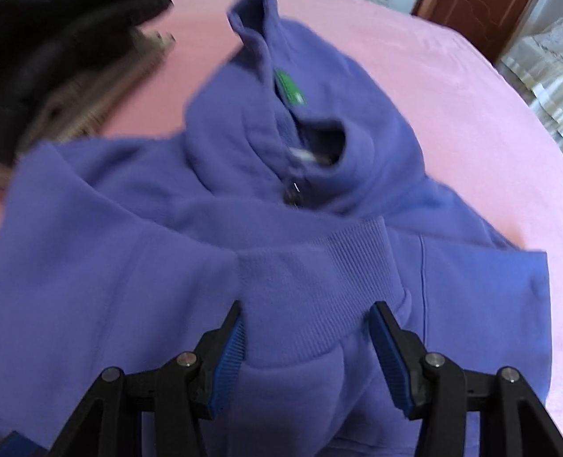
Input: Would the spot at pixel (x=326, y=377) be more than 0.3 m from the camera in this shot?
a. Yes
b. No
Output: b
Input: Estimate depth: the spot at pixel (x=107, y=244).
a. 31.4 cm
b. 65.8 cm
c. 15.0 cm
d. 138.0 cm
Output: c
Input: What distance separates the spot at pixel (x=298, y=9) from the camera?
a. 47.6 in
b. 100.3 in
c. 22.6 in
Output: c
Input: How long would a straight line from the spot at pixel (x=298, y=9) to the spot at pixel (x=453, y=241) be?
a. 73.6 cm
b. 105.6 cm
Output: a
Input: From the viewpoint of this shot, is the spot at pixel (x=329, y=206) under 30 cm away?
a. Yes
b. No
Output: a
